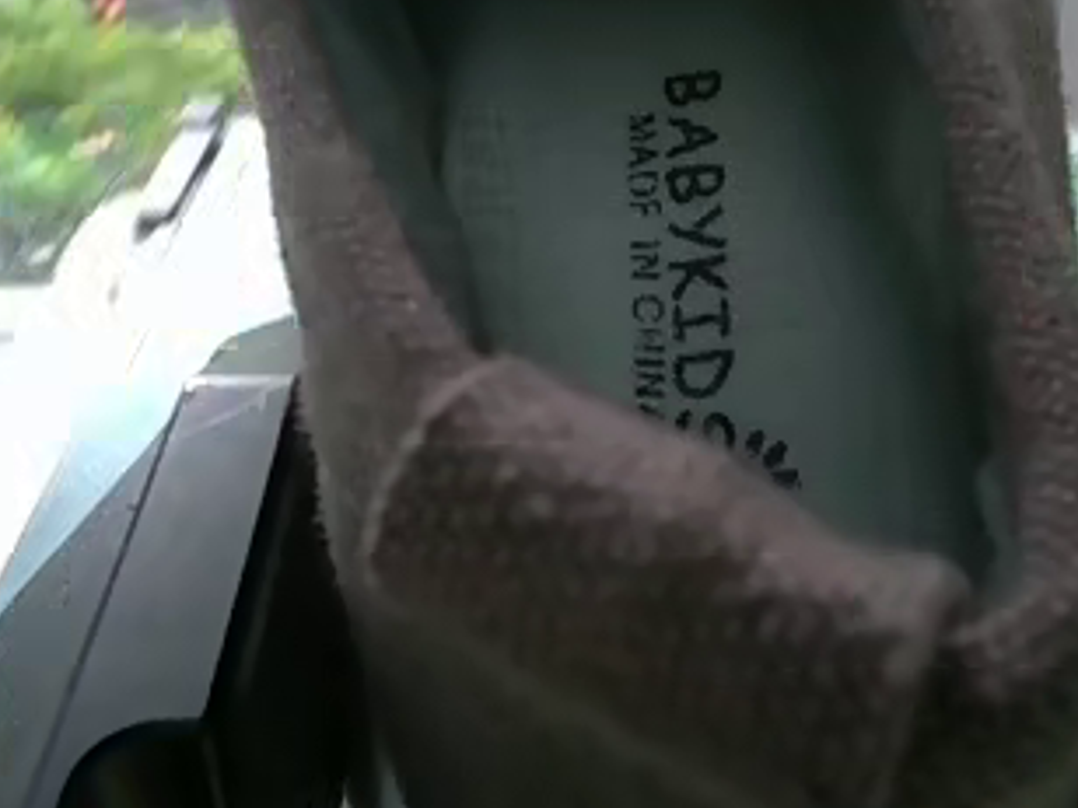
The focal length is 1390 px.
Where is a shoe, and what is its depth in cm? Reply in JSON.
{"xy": [740, 690], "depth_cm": 5.6}
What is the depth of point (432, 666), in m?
0.064
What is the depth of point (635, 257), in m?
0.100
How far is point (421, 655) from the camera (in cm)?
6.3
